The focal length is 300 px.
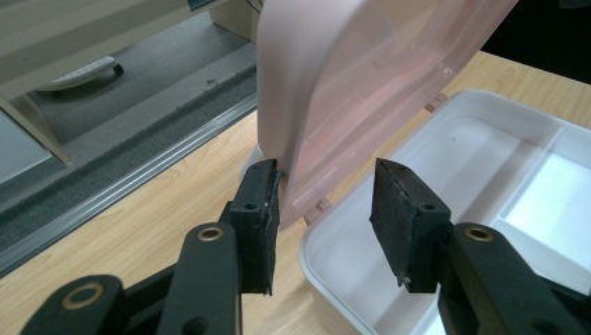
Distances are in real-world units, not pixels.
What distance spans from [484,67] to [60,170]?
1.504 metres

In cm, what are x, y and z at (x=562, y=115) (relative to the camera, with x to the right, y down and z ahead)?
(35.7, -7.0, 40.2)

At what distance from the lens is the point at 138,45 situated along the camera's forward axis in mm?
1840

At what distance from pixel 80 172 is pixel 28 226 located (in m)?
0.258

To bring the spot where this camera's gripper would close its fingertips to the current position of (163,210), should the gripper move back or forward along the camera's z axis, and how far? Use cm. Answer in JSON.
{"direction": "forward", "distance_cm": 25.5}

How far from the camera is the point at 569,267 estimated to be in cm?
26.0

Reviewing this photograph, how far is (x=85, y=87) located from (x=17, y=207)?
0.743 metres

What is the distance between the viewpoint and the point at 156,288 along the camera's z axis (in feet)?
0.200

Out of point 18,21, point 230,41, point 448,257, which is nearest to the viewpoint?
point 448,257

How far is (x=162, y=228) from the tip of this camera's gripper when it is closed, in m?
0.298

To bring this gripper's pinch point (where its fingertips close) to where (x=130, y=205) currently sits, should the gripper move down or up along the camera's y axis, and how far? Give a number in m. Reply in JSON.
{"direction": "down", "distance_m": 0.040}

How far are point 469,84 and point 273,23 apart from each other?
474 millimetres

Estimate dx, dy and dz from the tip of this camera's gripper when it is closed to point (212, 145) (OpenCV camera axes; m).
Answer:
(-0.128, -0.039, 0.318)

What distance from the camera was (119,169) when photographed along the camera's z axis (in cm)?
123.1

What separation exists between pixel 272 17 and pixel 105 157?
1.448 metres

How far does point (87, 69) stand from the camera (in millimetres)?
1531

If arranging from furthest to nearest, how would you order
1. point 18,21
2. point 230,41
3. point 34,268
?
point 230,41 → point 18,21 → point 34,268

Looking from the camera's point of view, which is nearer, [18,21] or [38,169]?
[18,21]

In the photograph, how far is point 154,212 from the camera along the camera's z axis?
1.207 feet

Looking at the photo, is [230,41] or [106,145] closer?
[106,145]

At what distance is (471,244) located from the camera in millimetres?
65

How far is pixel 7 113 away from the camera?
105.8cm

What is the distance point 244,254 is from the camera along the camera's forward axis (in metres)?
0.072

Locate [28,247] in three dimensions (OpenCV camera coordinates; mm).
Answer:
(-929, 278, 1044)

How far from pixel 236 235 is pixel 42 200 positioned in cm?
147.1

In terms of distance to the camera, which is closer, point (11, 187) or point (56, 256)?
point (56, 256)

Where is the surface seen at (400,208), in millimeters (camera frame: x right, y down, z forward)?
(29, 11, 84)
